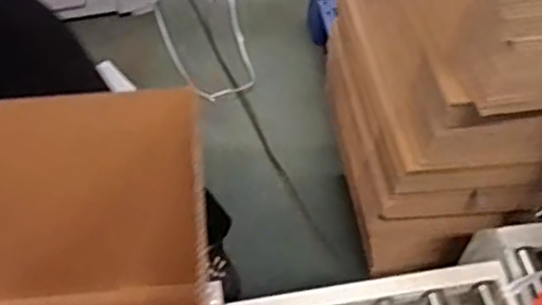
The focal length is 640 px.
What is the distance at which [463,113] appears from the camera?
38.76 inches

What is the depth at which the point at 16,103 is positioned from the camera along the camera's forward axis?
646mm

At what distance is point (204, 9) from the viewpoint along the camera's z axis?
2.152 m

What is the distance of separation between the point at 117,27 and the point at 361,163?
40.77 inches

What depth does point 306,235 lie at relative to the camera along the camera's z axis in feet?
5.203

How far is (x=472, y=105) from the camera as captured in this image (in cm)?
95.9

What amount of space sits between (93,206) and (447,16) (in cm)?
59.5

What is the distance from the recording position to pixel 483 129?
101.6 centimetres

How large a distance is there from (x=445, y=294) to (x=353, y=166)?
419mm

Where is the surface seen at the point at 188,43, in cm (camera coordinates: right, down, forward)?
(-26.4, -33.6, 204.0)

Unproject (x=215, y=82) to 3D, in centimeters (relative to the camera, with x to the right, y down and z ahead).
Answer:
(-16.6, -20.0, 190.6)

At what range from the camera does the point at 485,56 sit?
0.925 meters

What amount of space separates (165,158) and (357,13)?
2.389 ft

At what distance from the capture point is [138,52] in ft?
6.272

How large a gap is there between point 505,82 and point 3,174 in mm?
662

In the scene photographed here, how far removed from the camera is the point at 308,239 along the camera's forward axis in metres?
1.574

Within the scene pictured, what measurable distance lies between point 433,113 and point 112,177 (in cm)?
54.1

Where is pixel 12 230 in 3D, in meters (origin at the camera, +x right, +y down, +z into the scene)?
(-0.342, 0.103, 0.821)
